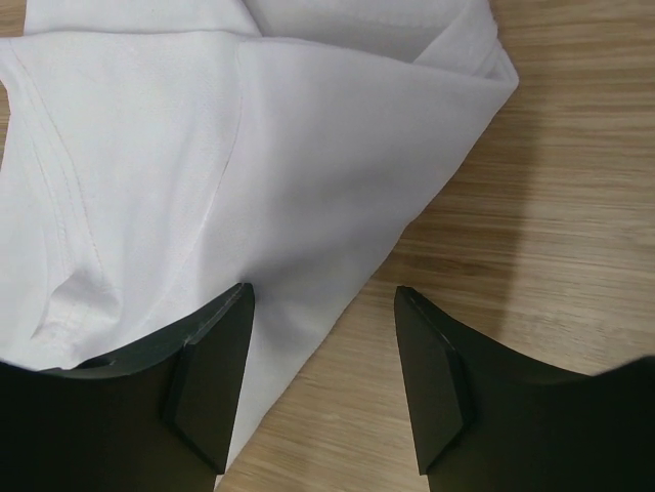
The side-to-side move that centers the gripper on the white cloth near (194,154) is 4.8 cm left.
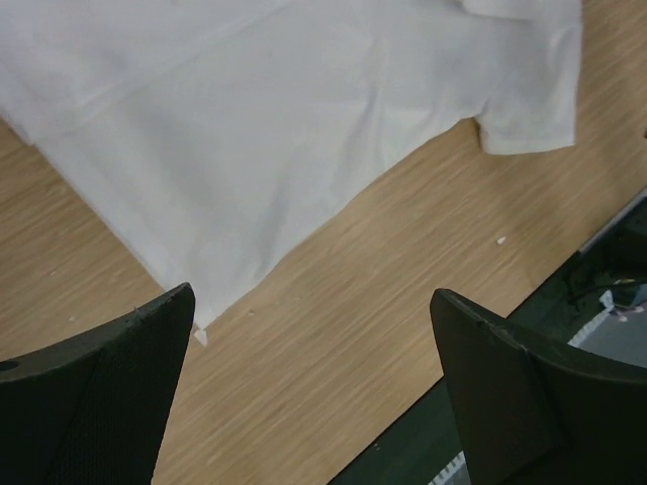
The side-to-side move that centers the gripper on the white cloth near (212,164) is 8.5 cm left.
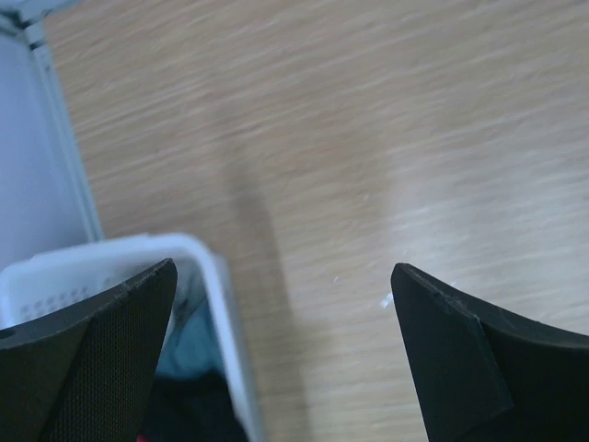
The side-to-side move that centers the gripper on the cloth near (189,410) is 9.7 cm left.
